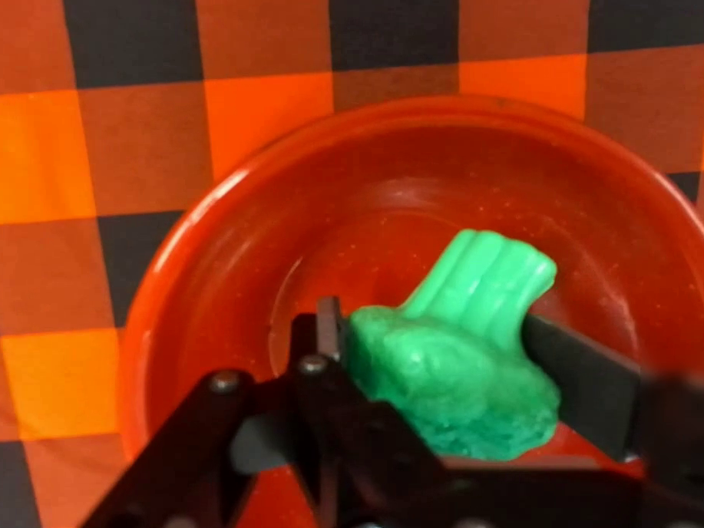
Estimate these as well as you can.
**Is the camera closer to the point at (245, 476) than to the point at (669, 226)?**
yes

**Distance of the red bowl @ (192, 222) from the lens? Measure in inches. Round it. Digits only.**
5

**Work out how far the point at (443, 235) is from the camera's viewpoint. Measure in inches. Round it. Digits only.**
7

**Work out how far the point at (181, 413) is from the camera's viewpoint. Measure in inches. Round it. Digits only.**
4

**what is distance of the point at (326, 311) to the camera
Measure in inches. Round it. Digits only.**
6

